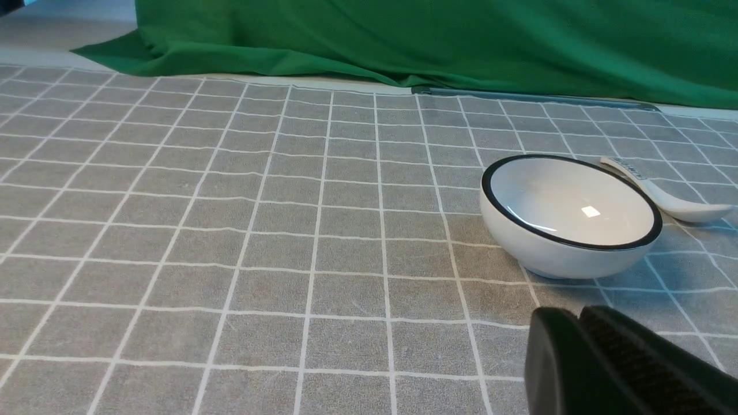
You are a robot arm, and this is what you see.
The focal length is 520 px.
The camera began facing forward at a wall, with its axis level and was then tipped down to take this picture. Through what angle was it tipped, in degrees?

34

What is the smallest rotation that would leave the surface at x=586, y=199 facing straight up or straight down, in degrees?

47

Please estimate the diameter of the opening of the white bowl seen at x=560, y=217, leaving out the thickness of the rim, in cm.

10

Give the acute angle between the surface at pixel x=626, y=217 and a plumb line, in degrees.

40

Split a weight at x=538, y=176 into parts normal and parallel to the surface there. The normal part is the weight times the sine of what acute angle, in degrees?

38

